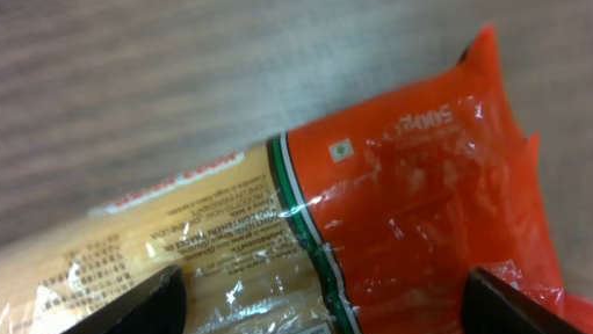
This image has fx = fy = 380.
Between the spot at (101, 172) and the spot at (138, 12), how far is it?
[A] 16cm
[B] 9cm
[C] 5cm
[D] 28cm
C
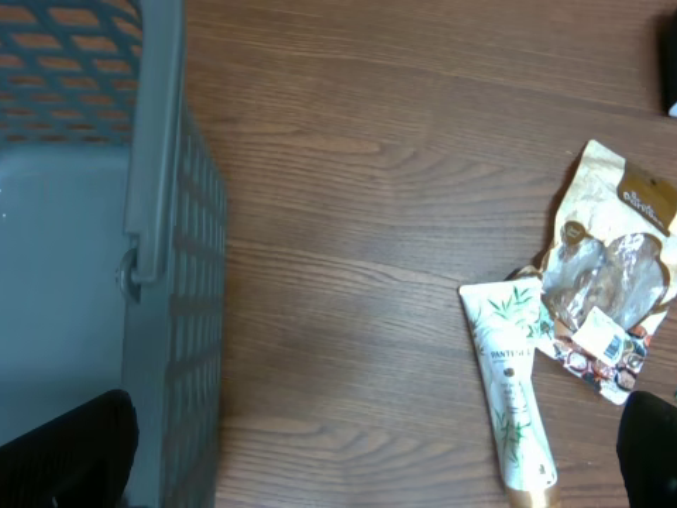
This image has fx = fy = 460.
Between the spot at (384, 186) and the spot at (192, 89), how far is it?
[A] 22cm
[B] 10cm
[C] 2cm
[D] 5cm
A
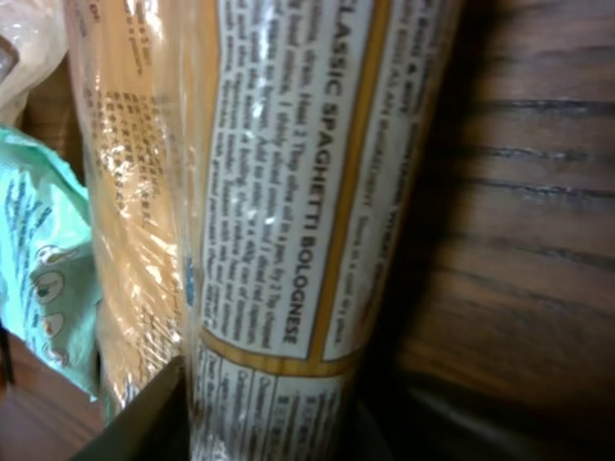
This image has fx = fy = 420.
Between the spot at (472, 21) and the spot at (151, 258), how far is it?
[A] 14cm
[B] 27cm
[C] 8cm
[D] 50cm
C
